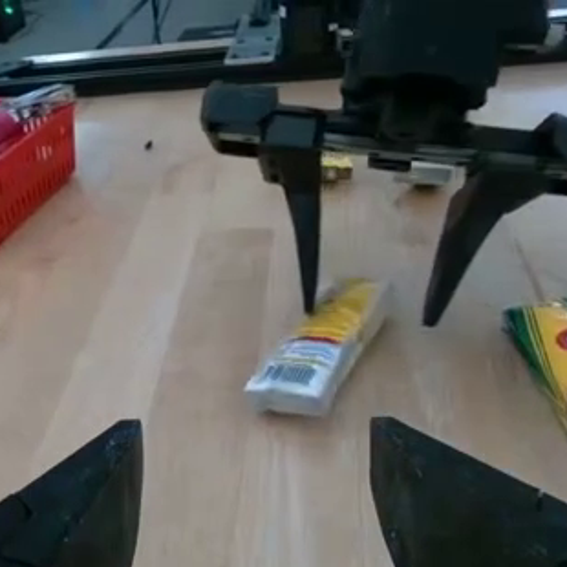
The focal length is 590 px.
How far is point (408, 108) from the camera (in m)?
0.25
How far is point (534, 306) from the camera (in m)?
0.27
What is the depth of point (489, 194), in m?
0.25
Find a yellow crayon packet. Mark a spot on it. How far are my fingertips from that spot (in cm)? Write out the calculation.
Where the fingertips would meet: pixel (251, 441), depth ≈ 11.0 cm
Yellow crayon packet: pixel (317, 344), depth ≈ 26.4 cm
Ahead = object depth − fingertip depth = 26.4 − 11.0 = 15.4 cm
Right of the fingertips ≈ 4.4 cm
Down from the fingertips ≈ -1.6 cm
Straight-line distance = √(ahead² + right² + down²) = √(15.4² + 4.4² + (-1.6)²) = 16.1 cm
